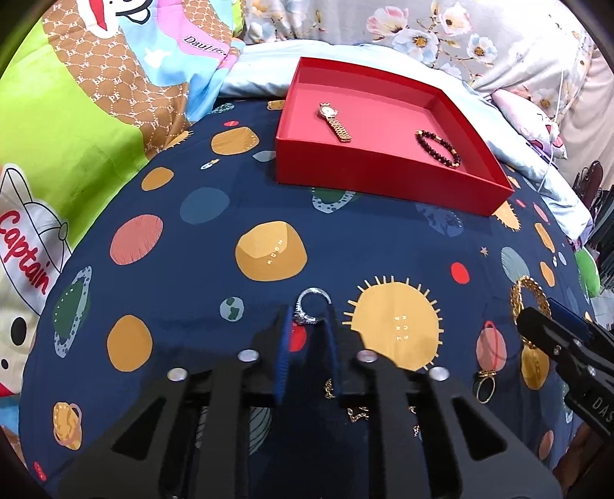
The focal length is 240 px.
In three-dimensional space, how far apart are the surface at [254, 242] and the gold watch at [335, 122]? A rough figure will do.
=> approx. 18 cm
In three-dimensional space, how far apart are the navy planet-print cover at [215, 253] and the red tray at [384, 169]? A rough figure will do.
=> approx. 14 cm
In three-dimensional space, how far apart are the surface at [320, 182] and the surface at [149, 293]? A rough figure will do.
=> approx. 15 cm
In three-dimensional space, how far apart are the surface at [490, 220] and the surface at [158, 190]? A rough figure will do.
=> approx. 34 cm
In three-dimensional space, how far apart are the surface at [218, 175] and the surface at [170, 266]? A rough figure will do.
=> approx. 10 cm
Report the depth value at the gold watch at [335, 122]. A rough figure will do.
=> approx. 25 cm
